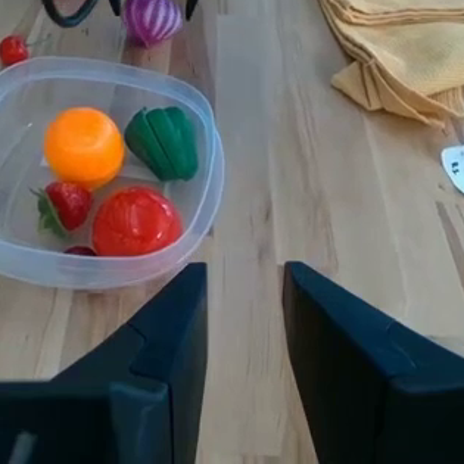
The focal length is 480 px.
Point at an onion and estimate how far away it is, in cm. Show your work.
Pixel: (152, 15)
Opposite edges: (122, 19), (181, 19)
Span in the image = 181 − 122 = 59 px
Physical span ≈ 5.4 cm
Distance = focal length × physical span ÷ span in the image = 480 × 5.4 ÷ 59 = 43.9 cm
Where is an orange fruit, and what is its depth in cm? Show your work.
Pixel: (84, 143)
Opposite edges: (44, 132), (122, 160)
Span in the image = √((122 − 44)² + (160 − 132)²) = 83 px
Physical span ≈ 5.3 cm
Distance = focal length × physical span ÷ span in the image = 480 × 5.3 ÷ 83 = 30.7 cm
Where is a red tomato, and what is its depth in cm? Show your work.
Pixel: (134, 221)
Opposite edges: (93, 220), (180, 220)
Span in the image = 180 − 93 = 87 px
Physical span ≈ 5.2 cm
Distance = focal length × physical span ÷ span in the image = 480 × 5.2 ÷ 87 = 28.7 cm
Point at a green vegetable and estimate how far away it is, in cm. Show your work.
Pixel: (165, 140)
Opposite edges: (159, 108), (163, 180)
Span in the image = √((163 − 159)² + (180 − 108)²) = 72 px
Physical span ≈ 5.0 cm
Distance = focal length × physical span ÷ span in the image = 480 × 5.0 ÷ 72 = 33.3 cm
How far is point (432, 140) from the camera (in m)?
0.423
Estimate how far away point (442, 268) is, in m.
0.344
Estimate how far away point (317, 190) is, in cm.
37.2
